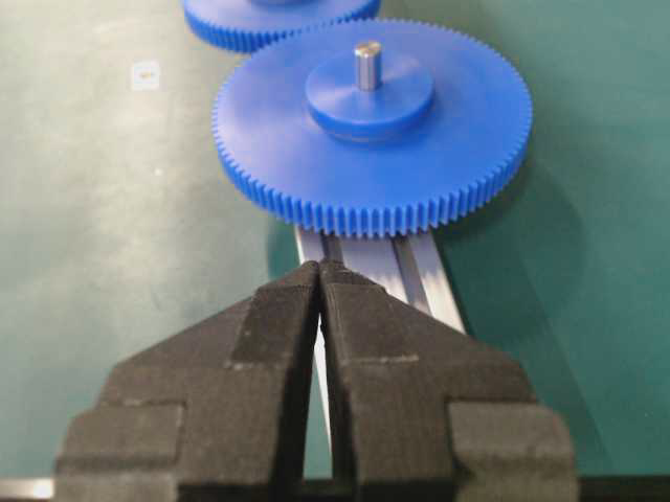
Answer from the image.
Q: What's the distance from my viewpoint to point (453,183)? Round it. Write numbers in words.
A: Twenty-eight centimetres.
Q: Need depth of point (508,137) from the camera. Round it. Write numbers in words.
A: Thirty centimetres.
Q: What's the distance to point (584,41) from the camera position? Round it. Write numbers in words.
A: Forty-four centimetres.
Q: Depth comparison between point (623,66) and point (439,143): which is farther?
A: Point (623,66).
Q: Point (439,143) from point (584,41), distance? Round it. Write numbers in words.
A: Twenty centimetres.
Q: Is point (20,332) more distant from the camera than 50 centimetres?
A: No.
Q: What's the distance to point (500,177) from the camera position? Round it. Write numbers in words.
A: Twenty-nine centimetres.
